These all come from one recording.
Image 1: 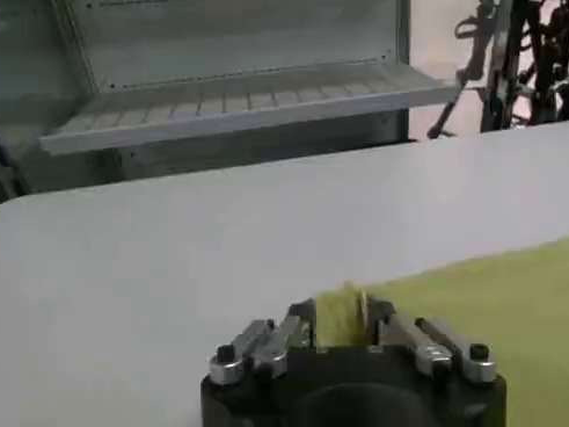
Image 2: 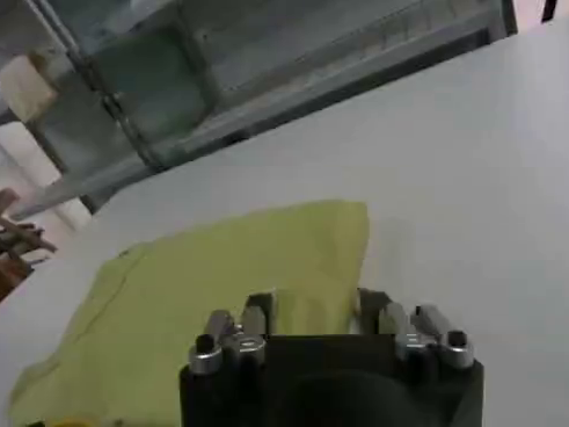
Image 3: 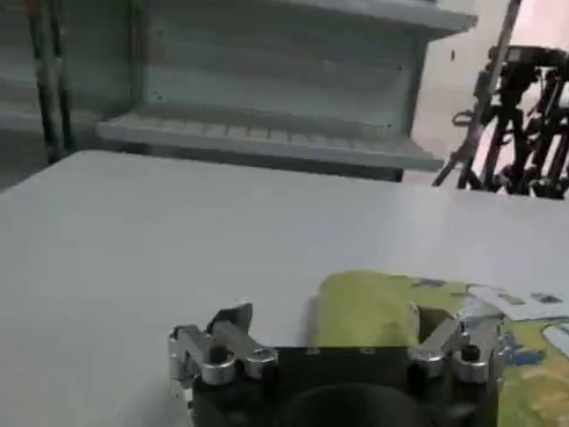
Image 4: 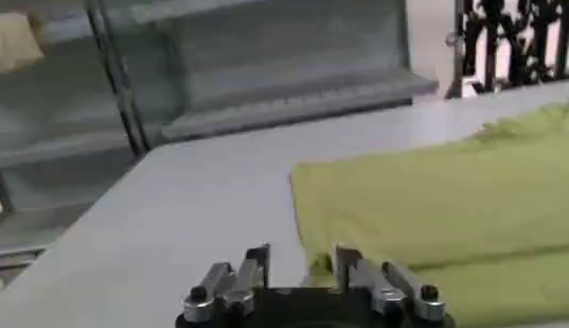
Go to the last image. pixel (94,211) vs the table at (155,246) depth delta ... 11.7 cm
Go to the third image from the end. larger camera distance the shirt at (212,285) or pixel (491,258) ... the shirt at (212,285)
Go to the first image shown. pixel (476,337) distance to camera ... 19.6 cm
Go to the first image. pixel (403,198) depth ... 33.3 cm
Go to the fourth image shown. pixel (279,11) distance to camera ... 136.3 cm
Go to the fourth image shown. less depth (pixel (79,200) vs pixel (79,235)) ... pixel (79,235)
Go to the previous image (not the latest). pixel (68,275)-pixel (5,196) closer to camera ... pixel (68,275)
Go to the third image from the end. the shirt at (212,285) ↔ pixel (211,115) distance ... 112.7 cm
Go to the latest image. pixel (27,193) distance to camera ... 159.3 cm
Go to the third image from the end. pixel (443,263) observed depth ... 22.4 cm
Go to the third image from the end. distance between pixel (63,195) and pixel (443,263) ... 162.9 cm
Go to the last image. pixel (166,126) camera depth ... 118.6 cm
